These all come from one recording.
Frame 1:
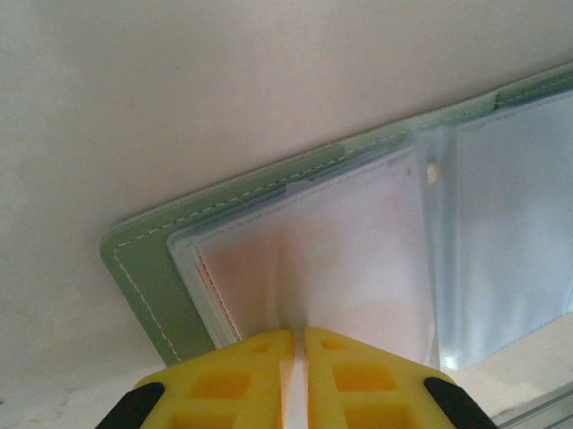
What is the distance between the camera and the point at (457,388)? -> approx. 6.1 cm
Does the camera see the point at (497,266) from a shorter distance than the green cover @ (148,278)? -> no
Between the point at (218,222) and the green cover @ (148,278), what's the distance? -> approx. 2.2 cm
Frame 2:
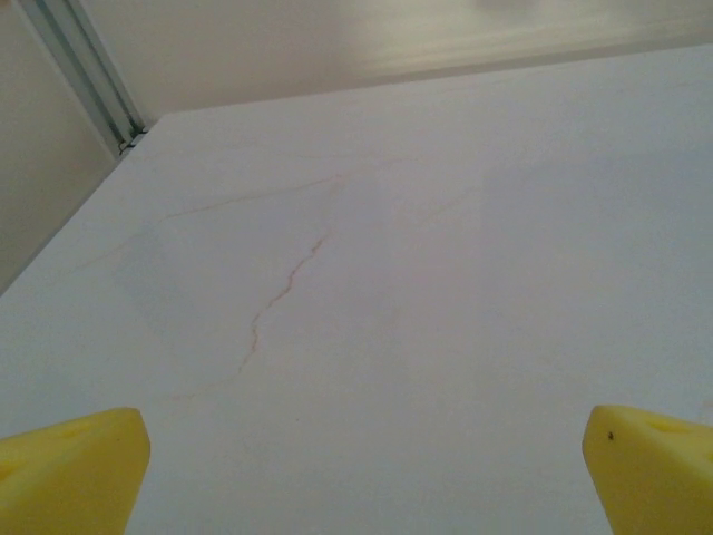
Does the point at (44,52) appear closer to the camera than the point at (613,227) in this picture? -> no
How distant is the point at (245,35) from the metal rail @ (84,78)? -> approx. 17.3 cm
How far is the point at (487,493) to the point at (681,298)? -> approx. 12.8 cm
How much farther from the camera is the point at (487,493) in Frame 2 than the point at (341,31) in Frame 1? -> 7.8 cm
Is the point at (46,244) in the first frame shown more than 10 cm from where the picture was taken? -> no
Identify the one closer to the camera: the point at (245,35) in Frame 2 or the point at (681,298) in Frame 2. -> the point at (681,298) in Frame 2
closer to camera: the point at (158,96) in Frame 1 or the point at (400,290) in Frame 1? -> the point at (158,96) in Frame 1
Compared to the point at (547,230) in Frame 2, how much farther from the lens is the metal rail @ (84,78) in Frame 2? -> approx. 19.6 cm
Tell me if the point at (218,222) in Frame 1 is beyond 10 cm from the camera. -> no
